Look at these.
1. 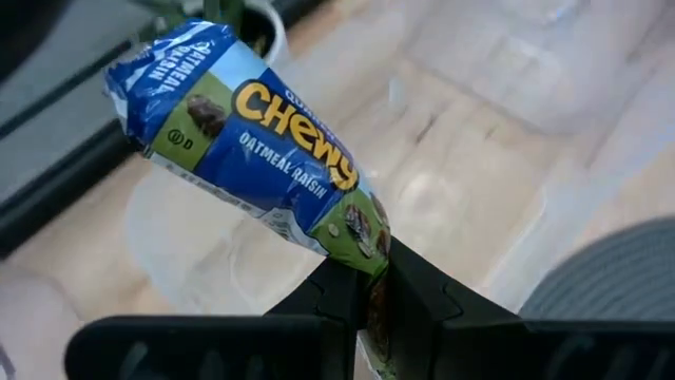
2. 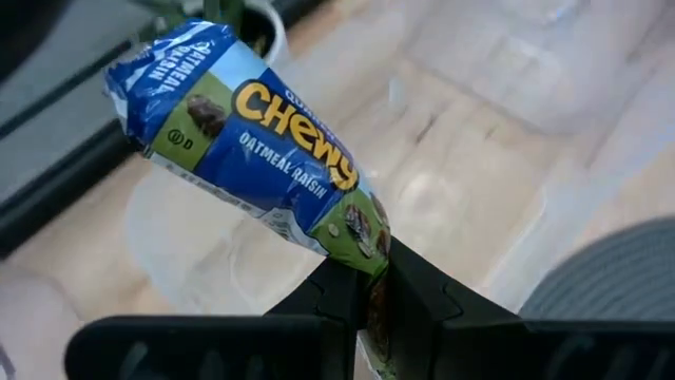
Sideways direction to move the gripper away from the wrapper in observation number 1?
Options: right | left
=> right
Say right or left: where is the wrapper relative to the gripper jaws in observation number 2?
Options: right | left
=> left
